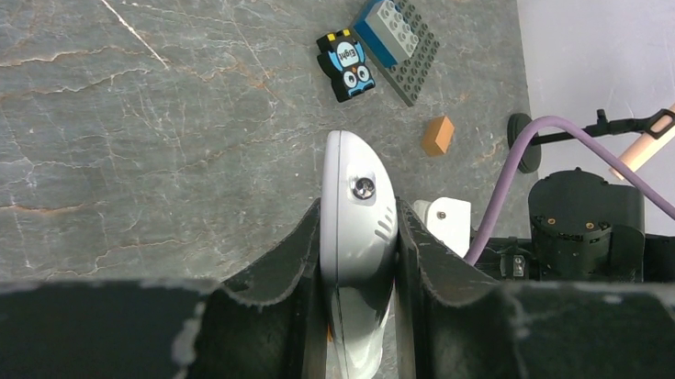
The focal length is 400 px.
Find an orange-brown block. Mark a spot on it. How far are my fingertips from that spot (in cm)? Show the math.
Where the fingertips would meet: at (362, 211), depth ~ 14.9 cm
Orange-brown block: at (439, 131), depth ~ 51.1 cm
Ahead = object depth - fingertip depth = 51.1 - 14.9 = 36.2 cm
Right of the fingertips ~ 9.3 cm
Down from the fingertips ~ -5.5 cm
Distance = sqrt(ahead**2 + right**2 + down**2) = sqrt(36.2**2 + 9.3**2 + (-5.5)**2) = 37.8 cm
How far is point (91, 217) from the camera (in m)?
0.249
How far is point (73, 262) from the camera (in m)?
0.239
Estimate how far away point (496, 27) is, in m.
0.757
